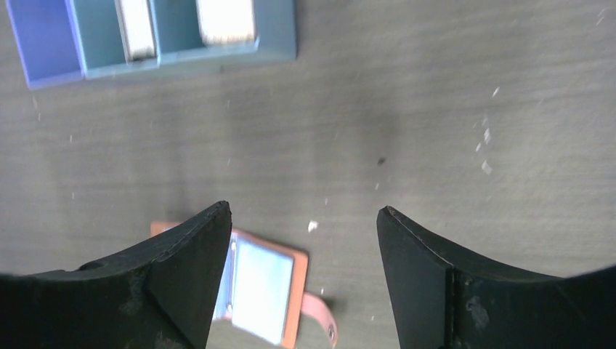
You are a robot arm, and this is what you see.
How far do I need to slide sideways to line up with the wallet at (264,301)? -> 1.6 inches to the left.
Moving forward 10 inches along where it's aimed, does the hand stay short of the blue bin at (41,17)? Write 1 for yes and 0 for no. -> 0
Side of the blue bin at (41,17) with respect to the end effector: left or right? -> Left.
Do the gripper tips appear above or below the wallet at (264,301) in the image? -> Above.
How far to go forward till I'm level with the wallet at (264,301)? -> 0.6 inches.
